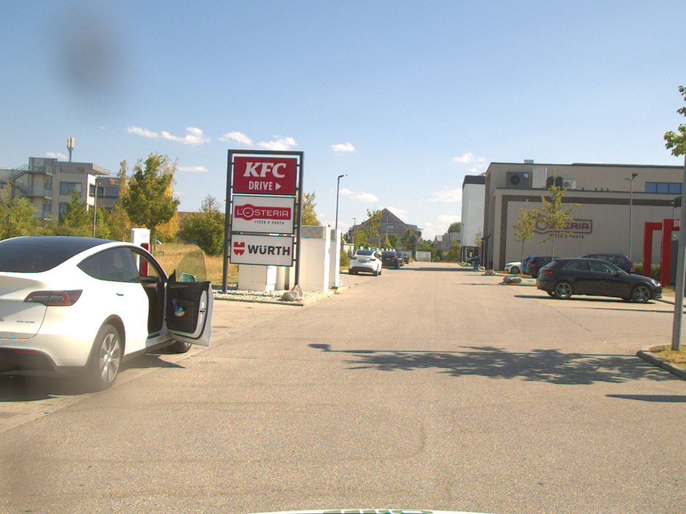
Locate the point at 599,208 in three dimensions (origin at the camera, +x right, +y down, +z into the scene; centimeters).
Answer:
(2197, -399, 5941)

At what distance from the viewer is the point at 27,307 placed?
693 centimetres

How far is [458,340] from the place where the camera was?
1231 centimetres

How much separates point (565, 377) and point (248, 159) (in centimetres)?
1465

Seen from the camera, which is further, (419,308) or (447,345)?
(419,308)

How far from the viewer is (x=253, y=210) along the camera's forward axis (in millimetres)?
21595

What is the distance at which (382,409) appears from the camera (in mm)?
6762

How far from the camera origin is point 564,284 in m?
24.2

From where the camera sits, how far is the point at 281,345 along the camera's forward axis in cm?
1149

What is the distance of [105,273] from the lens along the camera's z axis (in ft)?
26.2

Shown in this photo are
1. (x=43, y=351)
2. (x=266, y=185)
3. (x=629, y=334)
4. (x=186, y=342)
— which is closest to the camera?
(x=43, y=351)

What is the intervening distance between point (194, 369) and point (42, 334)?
2.53 metres

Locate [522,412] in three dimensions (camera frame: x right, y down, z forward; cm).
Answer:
(176, 145, 680)

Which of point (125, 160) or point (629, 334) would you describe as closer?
point (629, 334)

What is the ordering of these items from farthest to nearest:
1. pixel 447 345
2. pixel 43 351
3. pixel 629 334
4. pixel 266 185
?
pixel 266 185 > pixel 629 334 > pixel 447 345 > pixel 43 351

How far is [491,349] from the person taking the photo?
443 inches

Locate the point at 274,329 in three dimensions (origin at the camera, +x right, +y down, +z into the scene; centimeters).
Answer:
(-137, 138, 1384)

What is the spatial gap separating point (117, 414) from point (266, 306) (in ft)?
40.8

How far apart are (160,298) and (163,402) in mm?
3100

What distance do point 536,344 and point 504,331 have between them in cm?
204

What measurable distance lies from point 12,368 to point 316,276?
58.4 feet

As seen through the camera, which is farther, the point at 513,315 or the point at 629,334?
the point at 513,315

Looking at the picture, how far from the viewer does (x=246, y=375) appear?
869cm
